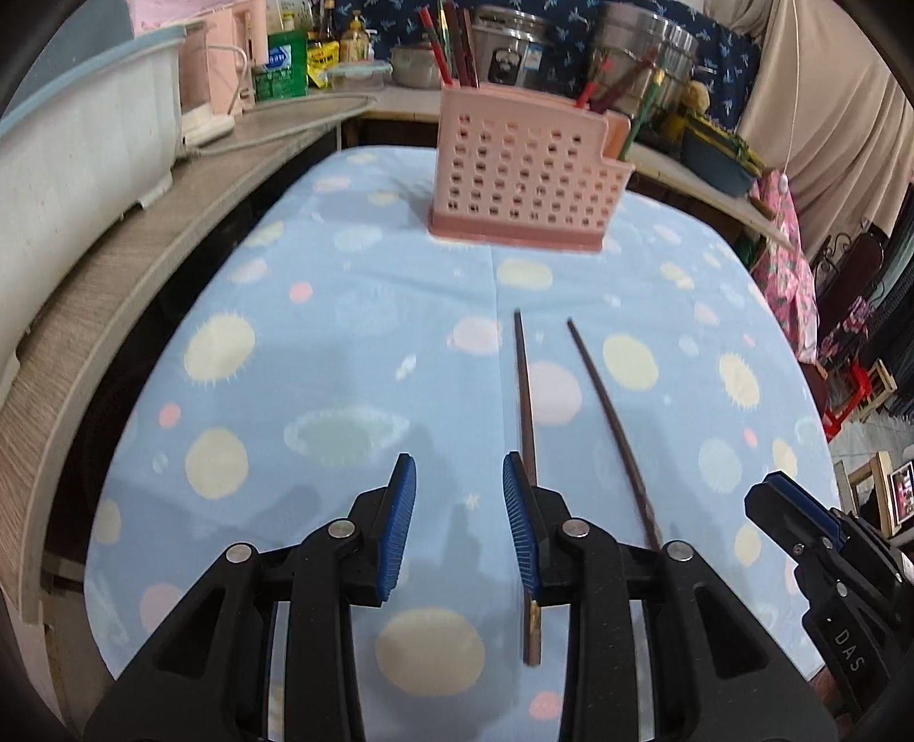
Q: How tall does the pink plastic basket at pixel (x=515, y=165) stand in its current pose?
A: 14.1 cm
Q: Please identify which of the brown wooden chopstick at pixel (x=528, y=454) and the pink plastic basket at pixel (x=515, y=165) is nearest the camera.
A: the brown wooden chopstick
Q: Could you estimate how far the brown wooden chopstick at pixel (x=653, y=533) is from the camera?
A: 17.4 cm
